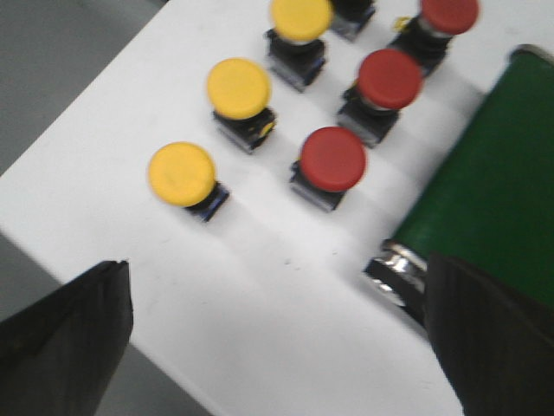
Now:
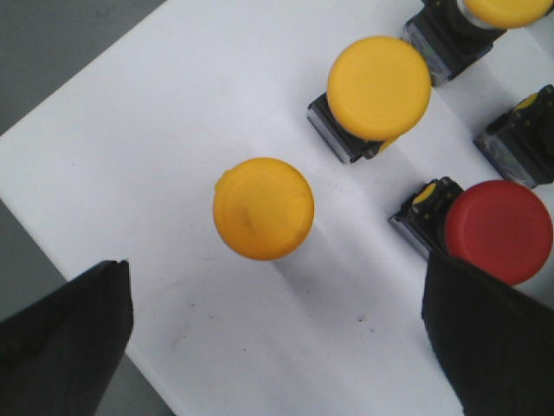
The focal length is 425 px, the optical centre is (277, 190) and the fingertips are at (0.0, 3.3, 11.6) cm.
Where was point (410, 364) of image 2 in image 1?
[331, 288]
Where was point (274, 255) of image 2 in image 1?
[193, 200]
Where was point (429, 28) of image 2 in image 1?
[276, 55]
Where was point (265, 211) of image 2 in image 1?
[182, 173]
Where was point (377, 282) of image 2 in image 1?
[293, 233]
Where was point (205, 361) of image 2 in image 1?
[175, 317]
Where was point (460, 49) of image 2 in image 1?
[300, 62]
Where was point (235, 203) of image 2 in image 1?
[161, 172]
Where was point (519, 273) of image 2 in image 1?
[348, 181]
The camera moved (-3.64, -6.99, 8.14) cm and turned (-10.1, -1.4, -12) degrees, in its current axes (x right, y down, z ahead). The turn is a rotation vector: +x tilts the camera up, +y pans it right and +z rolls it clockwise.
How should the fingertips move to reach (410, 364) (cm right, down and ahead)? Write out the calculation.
Same point in image 1: (331, 288)
Lens distortion: small
Corrected for the turn = (331, 288) rotated by (10.1, 1.4, 12) degrees = (327, 222)
Parallax in y = 222 - 364 = -142 px
Pixels from centre = 222 - 190 = 32 px
Depth = (focal length * move down - pixels from centre * move ahead) / parallax = (425 * (-6.99) - 32 * 8.14) / (-142) = (-2970.75 - 260.48) / (-142) = -3231.23 / (-142) = 22.8 cm
Right of the camera = (x - centre x) * depth / focal length = (410 - 277) * 22.8 / 425 = 7.1 cm
Down from the camera = (y - centre y) * depth / focal length = (364 - 190) * 22.8 / 425 = 9.3 cm
From the fingertips = (right, down, depth) - fingertips = (7.1, 9.3, 22.8) - (0.0, 3.3, 11.6) = (7.1, 6.0, 11.2) cm
Would closing now pinch that exact spot? no
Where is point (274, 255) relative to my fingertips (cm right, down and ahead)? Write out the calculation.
Same point in image 1: (193, 200)
Lens distortion: small
Corrected for the turn = (193, 200) rotated by (10.1, 1.4, 12) degrees = (210, 108)
Parallax in y = 108 - 255 = -147 px
Pixels from centre = 108 - 190 = -82 px
Depth = (focal length * move down - pixels from centre * move ahead) / parallax = (425 * (-6.99) - (-82) * 8.14) / (-147) = (-2970.75 - (-667.48)) / (-147) = -2303.27 / (-147) = 15.7 cm
Right of the camera = (x - centre x) * depth / focal length = (274 - 277) * 15.7 / 425 = -0.1 cm
Down from the camera = (y - centre y) * depth / focal length = (255 - 190) * 15.7 / 425 = 2.4 cm
From the fingertips = (right, down, depth) - fingertips = (-0.1, 2.4, 15.7) - (0.0, 3.3, 11.6) = (-0.1, -0.9, 4.1) cm
Would closing now pinch that exact spot? no
